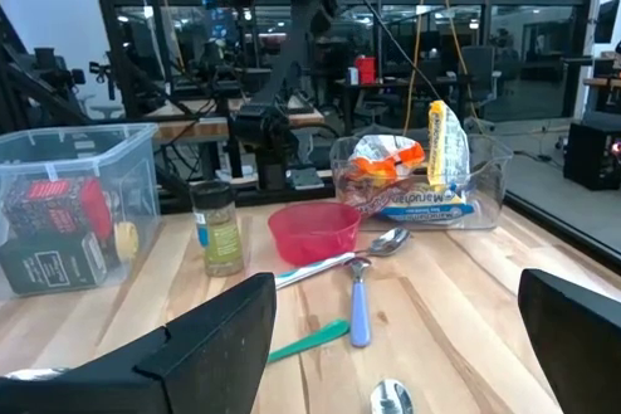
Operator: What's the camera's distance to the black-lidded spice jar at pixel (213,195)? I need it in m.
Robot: ~0.451 metres
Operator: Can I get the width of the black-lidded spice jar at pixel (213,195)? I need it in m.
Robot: ~0.042 metres
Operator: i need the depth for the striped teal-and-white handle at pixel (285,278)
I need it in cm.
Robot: ~45.3 centimetres
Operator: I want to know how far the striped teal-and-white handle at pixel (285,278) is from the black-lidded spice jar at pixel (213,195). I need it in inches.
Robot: ~4.8 inches
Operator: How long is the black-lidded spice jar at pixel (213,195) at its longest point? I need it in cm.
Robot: ~10.8 centimetres
